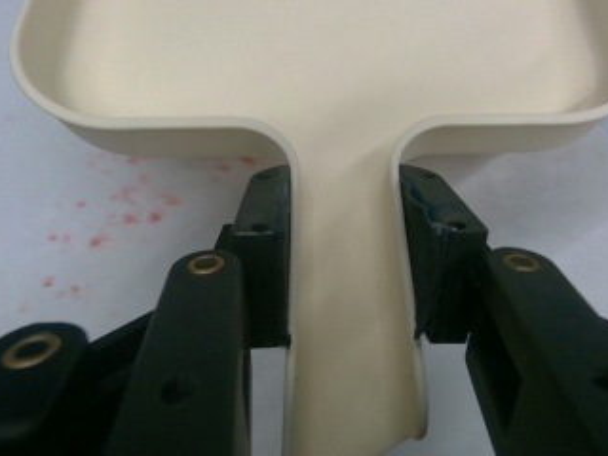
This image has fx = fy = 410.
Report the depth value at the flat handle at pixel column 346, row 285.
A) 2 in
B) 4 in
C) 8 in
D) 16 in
B) 4 in
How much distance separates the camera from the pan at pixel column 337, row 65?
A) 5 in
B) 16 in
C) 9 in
A) 5 in
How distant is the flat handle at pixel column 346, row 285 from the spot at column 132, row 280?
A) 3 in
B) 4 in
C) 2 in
B) 4 in
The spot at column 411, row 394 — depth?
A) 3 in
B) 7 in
A) 3 in
